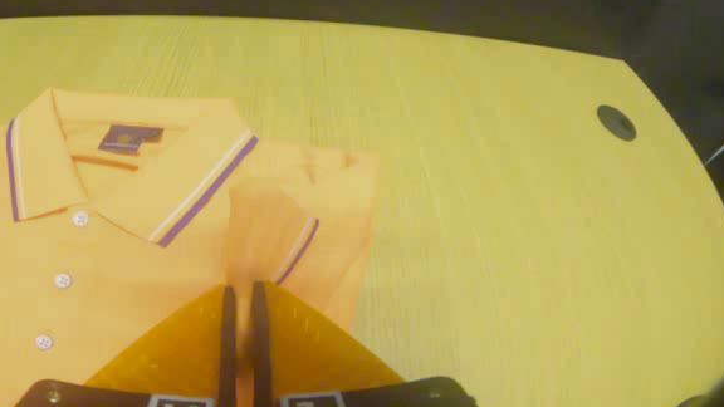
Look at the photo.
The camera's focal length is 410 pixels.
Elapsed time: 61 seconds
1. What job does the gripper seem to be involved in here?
It seems to be handling or folding a shirt laid on a table.
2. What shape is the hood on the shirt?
It has a collar, not a hood.
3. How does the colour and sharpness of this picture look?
The picture has a strong yellow tint and looks a little soft.
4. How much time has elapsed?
61 seconds have elapsed.
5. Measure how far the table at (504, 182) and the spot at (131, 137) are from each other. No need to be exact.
258 mm
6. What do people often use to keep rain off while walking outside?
An umbrella
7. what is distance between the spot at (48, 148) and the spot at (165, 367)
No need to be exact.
201 mm
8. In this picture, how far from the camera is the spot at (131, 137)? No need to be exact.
225 mm
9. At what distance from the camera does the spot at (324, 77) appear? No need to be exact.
312 mm
